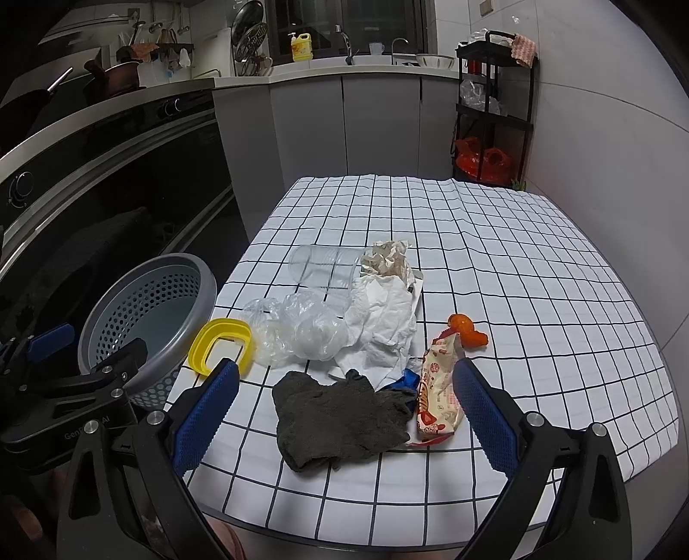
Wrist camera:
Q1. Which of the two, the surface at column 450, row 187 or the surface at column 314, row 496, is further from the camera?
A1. The surface at column 450, row 187

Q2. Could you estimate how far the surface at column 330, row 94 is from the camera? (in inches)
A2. About 38.0 inches

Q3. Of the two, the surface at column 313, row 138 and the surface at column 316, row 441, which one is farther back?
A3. The surface at column 313, row 138

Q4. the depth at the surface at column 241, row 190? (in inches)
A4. About 35.5 inches

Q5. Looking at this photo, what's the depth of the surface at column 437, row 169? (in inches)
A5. About 45.7 inches

